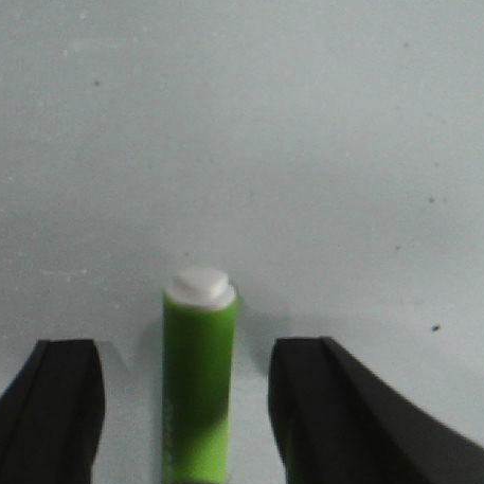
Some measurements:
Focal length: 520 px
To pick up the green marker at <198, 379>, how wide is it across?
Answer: 1.6 cm.
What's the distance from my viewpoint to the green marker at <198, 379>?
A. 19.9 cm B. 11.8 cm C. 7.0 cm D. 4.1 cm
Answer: B. 11.8 cm
